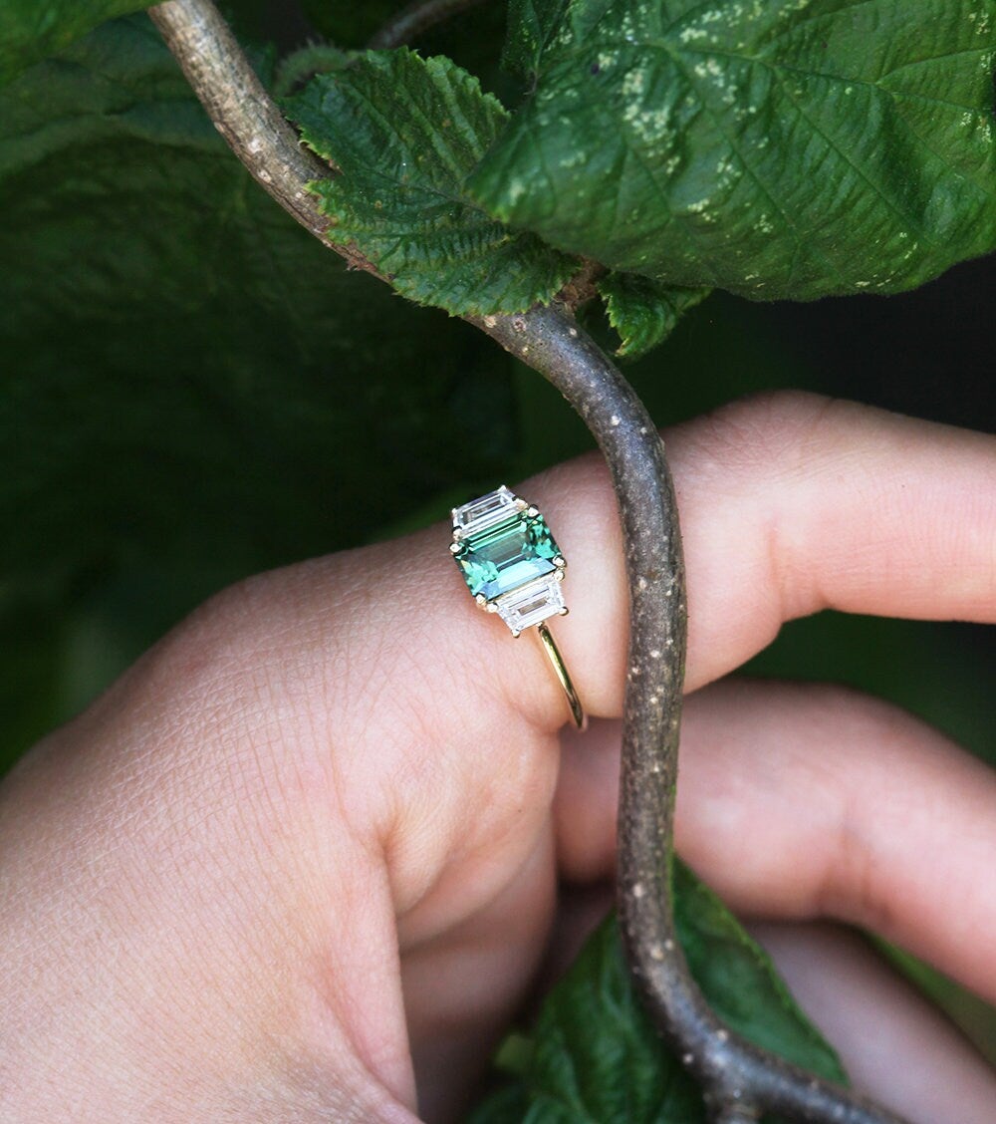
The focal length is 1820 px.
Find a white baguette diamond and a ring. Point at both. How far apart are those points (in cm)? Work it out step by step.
White baguette diamond: pixel (531, 604), depth ≈ 12.9 cm
Ring: pixel (514, 572), depth ≈ 12.9 cm
Gap across the image ≈ 0.3 cm
Depth gap = 12.9 - 12.9 = 0.0 cm
Distance = sqrt(gap across the image^2 + depth gap^2) = sqrt(0.3^2 + 0.0^2) = 0.3 cm
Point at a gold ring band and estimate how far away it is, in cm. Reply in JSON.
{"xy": [563, 677], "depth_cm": 13.2}
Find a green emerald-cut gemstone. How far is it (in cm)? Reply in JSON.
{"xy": [507, 554], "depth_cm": 13.0}
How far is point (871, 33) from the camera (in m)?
0.11
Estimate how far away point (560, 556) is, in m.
0.13
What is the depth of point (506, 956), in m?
0.16
